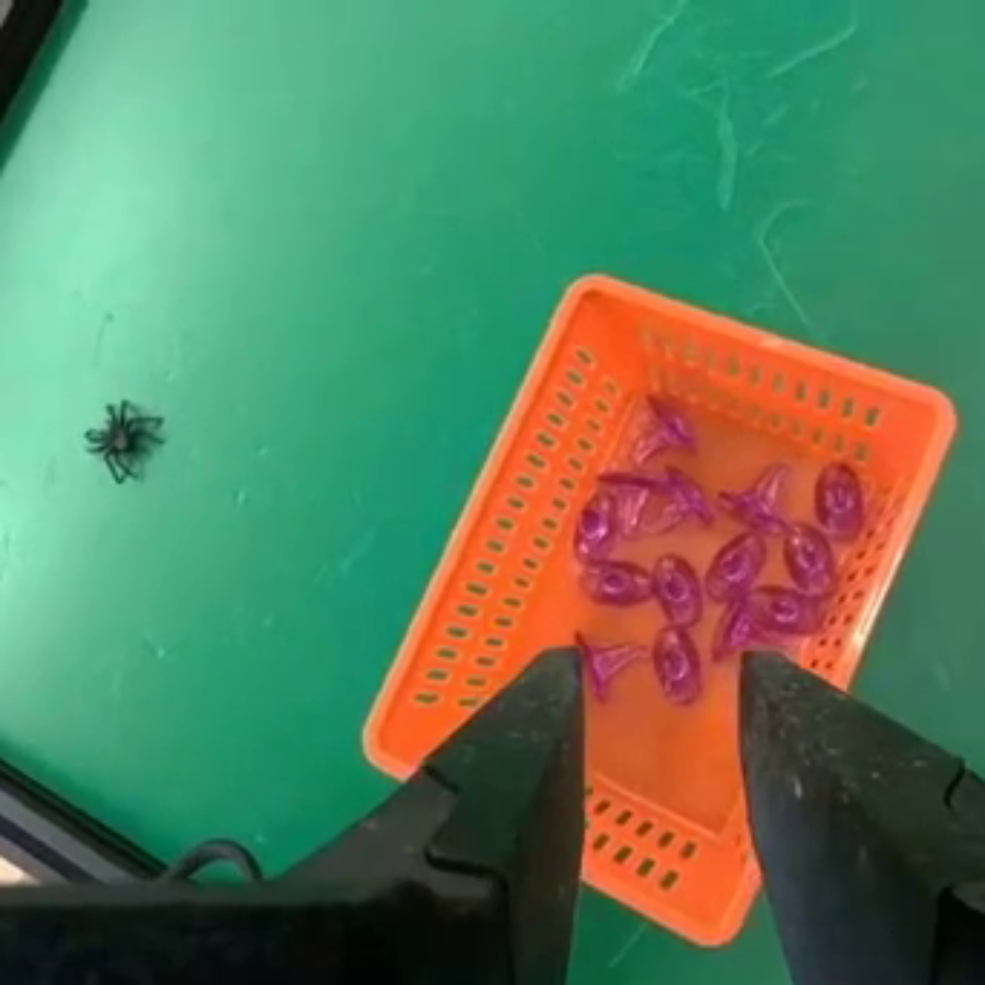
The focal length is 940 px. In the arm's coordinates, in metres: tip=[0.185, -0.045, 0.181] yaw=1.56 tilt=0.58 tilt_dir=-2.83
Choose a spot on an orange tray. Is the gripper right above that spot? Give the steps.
Orange tray: pixel (784, 404)
Going straight down, the gripper lands at: (734, 704)
Error right in the image ≈ 0.018 m
Error up in the image ≈ 0.086 m
Image right, in the arm's axes = (cos(yaw), sin(yaw)) = (cos(1.56), sin(1.56)) = (0.011, 1.000)
Image up, in the arm's axes = (-sin(yaw), cos(yaw)) = (-1.000, 0.011)
Move = error right × image right + error up × image up = 0.018 × (0.011, 1.000) + 0.086 × (-1.000, 0.011) = (-0.086, 0.019) m
Goal = tip + move = (0.185, -0.045) + (-0.086, 0.019) = (0.099, -0.026) m
Length of the move = √((-0.086)² + 0.019²) = 0.088 m
Lined up (within 0.02 m)? 0.088 ≥ 0.02, so no
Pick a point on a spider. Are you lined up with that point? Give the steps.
Spider: pixel (125, 436)
Going straight down, the gripper lands at: (734, 704)
Error right in the image ≈ -0.235 m
Error up in the image ≈ 0.103 m
Image right, in the arm's axes = (cos(yaw), sin(yaw)) = (cos(1.56), sin(1.56)) = (0.011, 1.000)
Image up, in the arm's axes = (-sin(yaw), cos(yaw)) = (-1.000, 0.011)
Move = error right × image right + error up × image up = -0.235 × (0.011, 1.000) + 0.103 × (-1.000, 0.011) = (-0.106, -0.234) m
Goal = tip + move = (0.185, -0.045) + (-0.106, -0.234) = (0.079, -0.279) m
Length of the move = √((-0.106)² + (-0.234)²) = 0.257 m
Lined up (within 0.02 m)? 0.257 ≥ 0.02, so no
